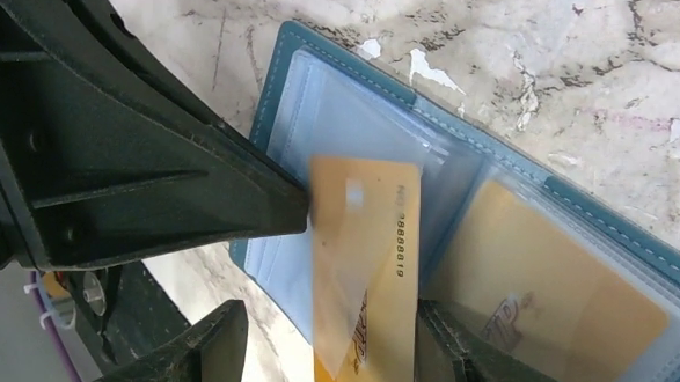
Query: Tell me the distance from the viewpoint to the gold credit card seen at (368, 302). No need to be exact.
Result: Roughly 15 centimetres from the viewpoint.
Query: What's the horizontal offset of the gold credit card seen at (368, 302) from the tool tip in this view? No need to be exact.
Result: Close to 1 centimetre right.
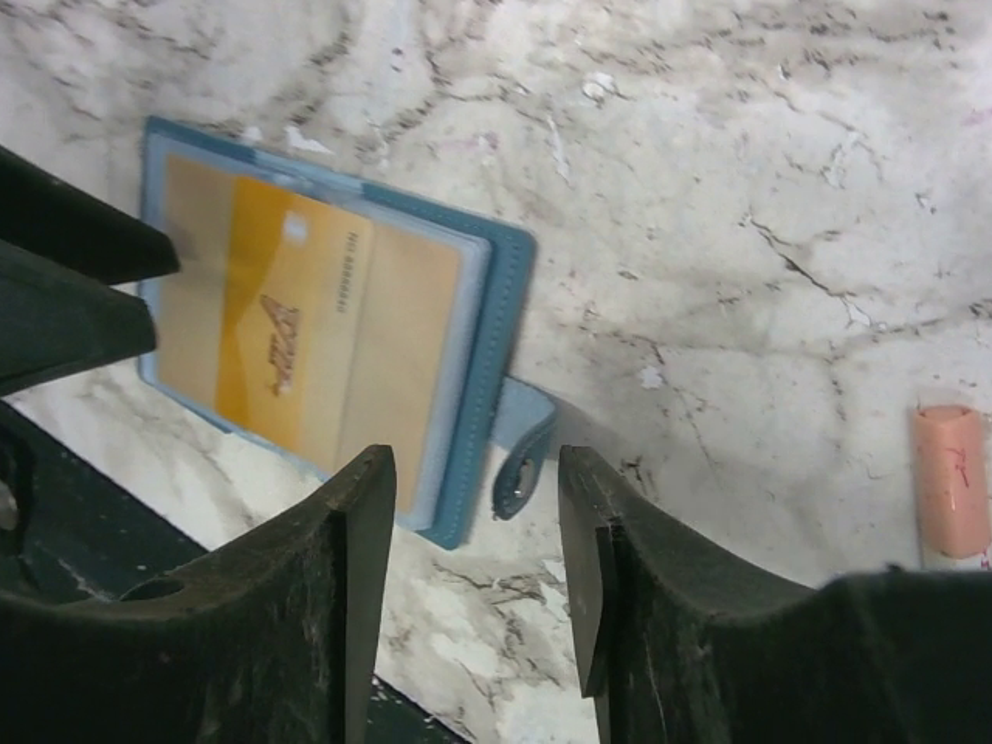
Query: Tell me the distance from the viewpoint to the pink-tipped stick seen at (952, 482). No need to be exact.
Result: Roughly 14 centimetres from the viewpoint.
Query: What's the horizontal offset of the pink-tipped stick seen at (952, 482) from the tool tip in this view? No need to be exact.
Result: Close to 10 centimetres right.
